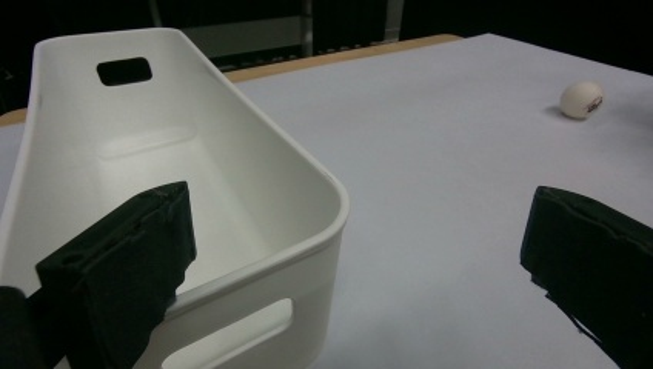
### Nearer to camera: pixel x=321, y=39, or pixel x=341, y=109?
pixel x=341, y=109

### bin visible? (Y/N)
Y

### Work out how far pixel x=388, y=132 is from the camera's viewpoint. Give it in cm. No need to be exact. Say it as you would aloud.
thirty-five centimetres

